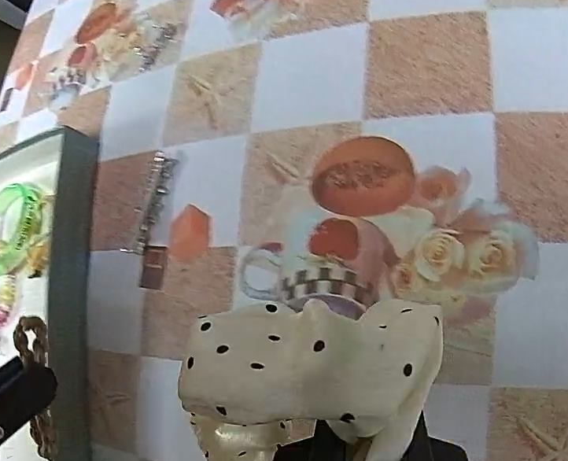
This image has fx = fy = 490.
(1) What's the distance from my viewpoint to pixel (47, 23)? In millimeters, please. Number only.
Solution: 431
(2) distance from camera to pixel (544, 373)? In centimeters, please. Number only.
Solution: 18
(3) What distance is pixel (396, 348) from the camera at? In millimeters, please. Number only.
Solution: 93
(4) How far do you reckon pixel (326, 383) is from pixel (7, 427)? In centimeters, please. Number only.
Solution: 15
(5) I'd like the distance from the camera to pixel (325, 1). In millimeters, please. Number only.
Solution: 273
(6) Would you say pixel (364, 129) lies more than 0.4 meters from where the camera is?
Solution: no
